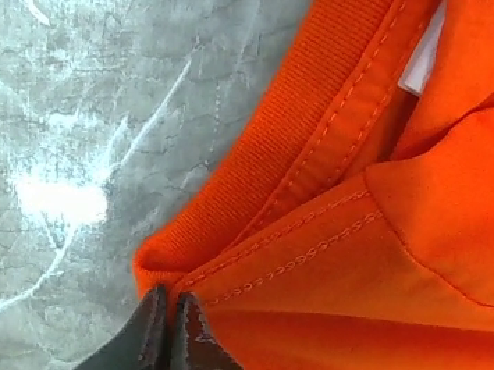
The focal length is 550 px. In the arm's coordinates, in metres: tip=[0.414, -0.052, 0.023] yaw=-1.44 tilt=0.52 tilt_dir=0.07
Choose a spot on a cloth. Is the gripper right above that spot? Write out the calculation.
Cloth: pixel (167, 301)
Where the gripper would land: (175, 286)
Error right in the image ≈ -0.002 m
Error up in the image ≈ 0.006 m (as if seen from straight overhead; perspective puts the point's pixel below the landing spot)
Image right, in the arm's axes = (cos(yaw), sin(yaw)) = (cos(-1.44), sin(-1.44)) = (0.130, -0.991)
Image up, in the arm's axes = (-sin(yaw), cos(yaw)) = (0.991, 0.130)
Move = error right × image right + error up × image up = -0.002 × (0.130, -0.991) + 0.006 × (0.991, 0.130) = (0.006, 0.003) m
New position = tip + move = (0.414, -0.052) + (0.006, 0.003) = (0.420, -0.049) m
Length of the move = √(0.006² + 0.003²) = 0.007 m
Lined up (within 0.02 m)? 0.007 < 0.02, so yes
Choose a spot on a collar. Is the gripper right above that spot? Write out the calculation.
Collar: pixel (338, 98)
Where the gripper would land: (175, 286)
Error right in the image ≈ 0.040 m
Error up in the image ≈ 0.054 m
Image right, in the arm's axes = (cos(yaw), sin(yaw)) = (cos(-1.44), sin(-1.44)) = (0.130, -0.991)
Image up, in the arm's axes = (-sin(yaw), cos(yaw)) = (0.991, 0.130)
Move = error right × image right + error up × image up = 0.040 × (0.130, -0.991) + 0.054 × (0.991, 0.130) = (0.059, -0.033) m
New position = tip + move = (0.414, -0.052) + (0.059, -0.033) = (0.473, -0.085) m
Length of the move = √(0.059² + (-0.033)²) = 0.068 m
Lined up (within 0.02 m)? 0.068 ≥ 0.02, so no
